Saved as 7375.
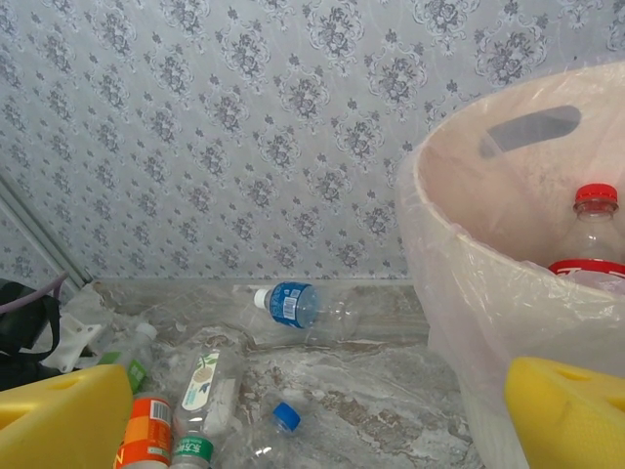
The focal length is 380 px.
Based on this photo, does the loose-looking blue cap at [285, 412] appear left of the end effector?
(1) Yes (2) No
1
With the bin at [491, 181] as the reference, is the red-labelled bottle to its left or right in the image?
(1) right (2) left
1
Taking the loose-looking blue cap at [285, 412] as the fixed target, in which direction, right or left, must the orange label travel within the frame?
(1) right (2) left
1
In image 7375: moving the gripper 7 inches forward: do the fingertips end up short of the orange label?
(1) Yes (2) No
1
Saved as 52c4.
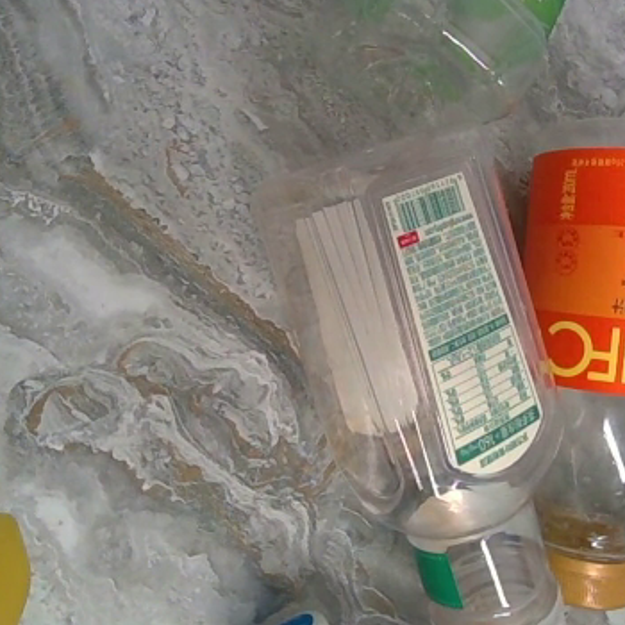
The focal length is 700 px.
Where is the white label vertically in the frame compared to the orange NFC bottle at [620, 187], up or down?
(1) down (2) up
1
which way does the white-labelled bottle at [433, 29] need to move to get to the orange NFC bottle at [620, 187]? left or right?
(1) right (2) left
1
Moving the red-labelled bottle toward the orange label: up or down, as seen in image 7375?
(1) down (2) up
1
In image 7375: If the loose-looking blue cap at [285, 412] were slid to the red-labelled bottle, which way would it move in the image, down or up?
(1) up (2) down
1
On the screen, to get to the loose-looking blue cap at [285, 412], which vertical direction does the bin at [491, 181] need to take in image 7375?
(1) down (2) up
1
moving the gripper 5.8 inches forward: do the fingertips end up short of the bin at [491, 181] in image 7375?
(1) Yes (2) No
1
